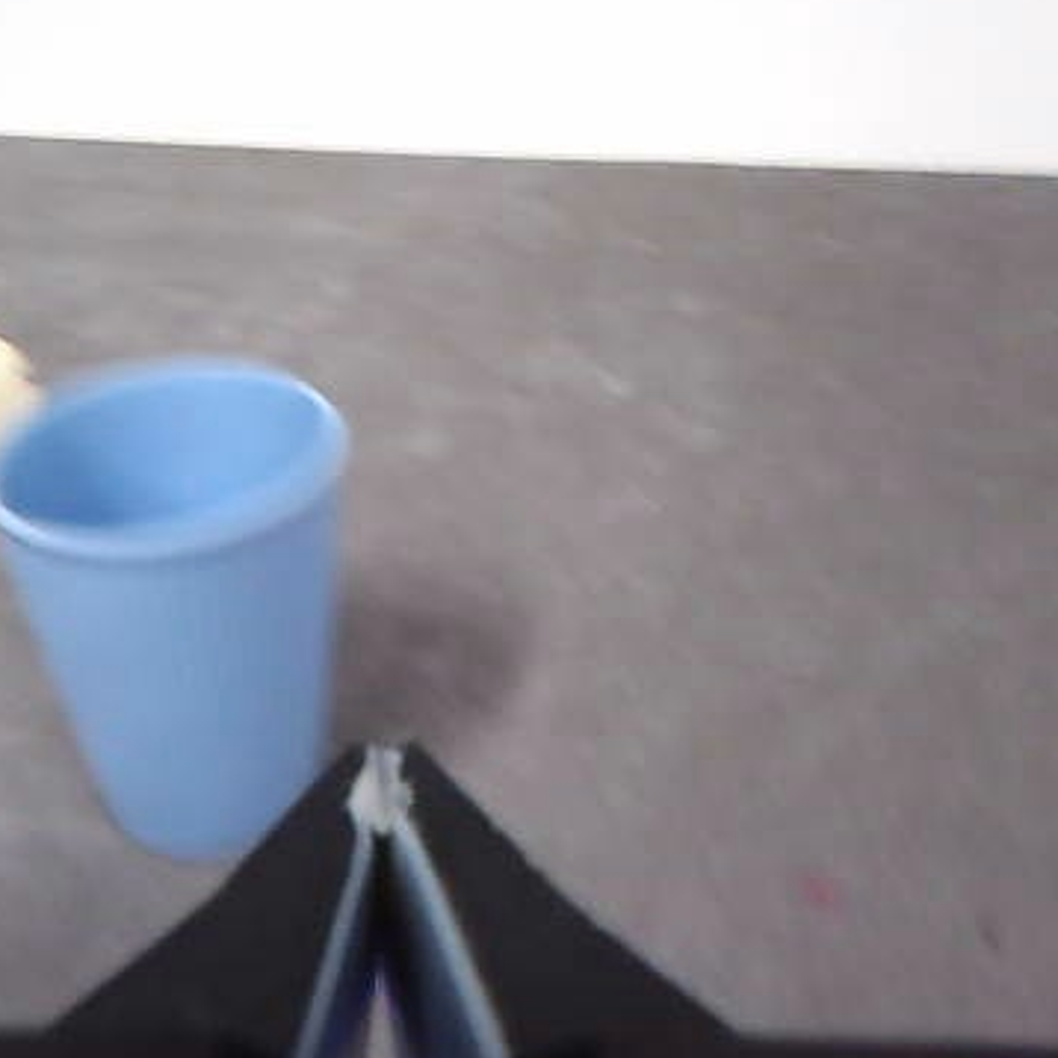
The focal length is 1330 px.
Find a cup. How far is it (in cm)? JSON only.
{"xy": [161, 500], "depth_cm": 34.5}
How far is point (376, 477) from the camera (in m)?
0.484
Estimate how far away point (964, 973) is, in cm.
29.3
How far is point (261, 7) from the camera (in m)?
0.754
